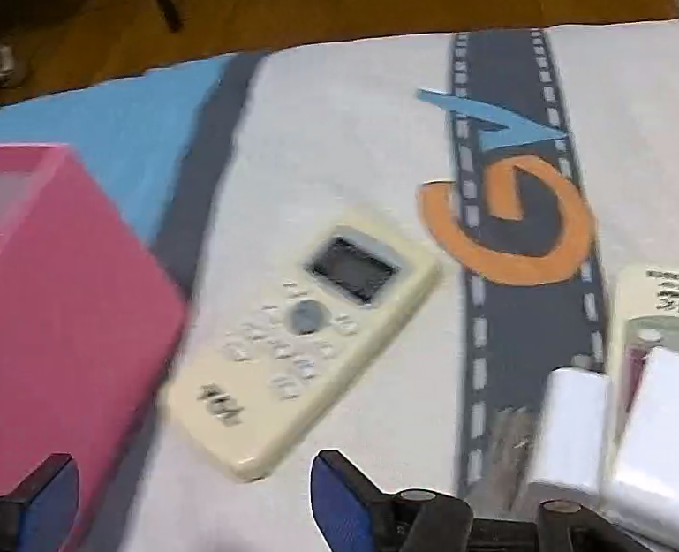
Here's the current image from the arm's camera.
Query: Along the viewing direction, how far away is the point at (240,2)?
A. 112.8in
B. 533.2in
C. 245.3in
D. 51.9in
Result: D
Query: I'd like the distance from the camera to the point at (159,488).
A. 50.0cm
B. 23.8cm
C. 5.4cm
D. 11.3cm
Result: B
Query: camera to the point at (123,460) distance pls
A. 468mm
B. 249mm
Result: B
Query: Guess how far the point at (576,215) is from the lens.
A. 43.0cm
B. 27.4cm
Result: B
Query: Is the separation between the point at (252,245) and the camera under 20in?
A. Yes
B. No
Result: A
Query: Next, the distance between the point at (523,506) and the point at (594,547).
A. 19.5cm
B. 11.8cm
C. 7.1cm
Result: B
